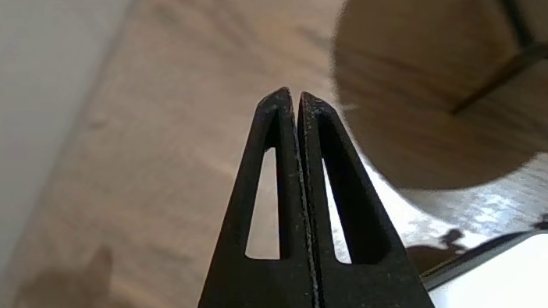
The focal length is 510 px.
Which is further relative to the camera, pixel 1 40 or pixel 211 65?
pixel 211 65

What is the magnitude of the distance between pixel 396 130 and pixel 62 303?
1.808 ft

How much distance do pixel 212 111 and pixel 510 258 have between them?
43.6 cm

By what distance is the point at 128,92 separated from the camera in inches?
29.35

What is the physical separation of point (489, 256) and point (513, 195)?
0.29m

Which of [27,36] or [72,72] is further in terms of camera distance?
[72,72]

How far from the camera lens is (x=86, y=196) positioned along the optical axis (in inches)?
29.49

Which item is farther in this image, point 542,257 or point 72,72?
point 72,72

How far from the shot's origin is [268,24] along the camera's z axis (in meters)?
0.77

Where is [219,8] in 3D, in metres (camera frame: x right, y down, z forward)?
(-0.085, -0.225, 0.768)

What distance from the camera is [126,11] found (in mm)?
757

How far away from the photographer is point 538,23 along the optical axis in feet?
2.61

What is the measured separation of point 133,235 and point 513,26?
65.0 centimetres

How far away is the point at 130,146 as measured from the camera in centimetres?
75.0

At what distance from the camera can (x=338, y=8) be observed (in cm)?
77.6

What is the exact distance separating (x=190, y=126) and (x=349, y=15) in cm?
29.7

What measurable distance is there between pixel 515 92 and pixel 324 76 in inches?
11.47

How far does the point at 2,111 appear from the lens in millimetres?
551

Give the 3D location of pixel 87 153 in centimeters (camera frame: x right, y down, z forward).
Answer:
(-28.4, -0.1, 75.3)

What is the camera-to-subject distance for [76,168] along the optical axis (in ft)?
2.46

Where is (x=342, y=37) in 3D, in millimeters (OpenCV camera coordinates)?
(103, -180, 771)
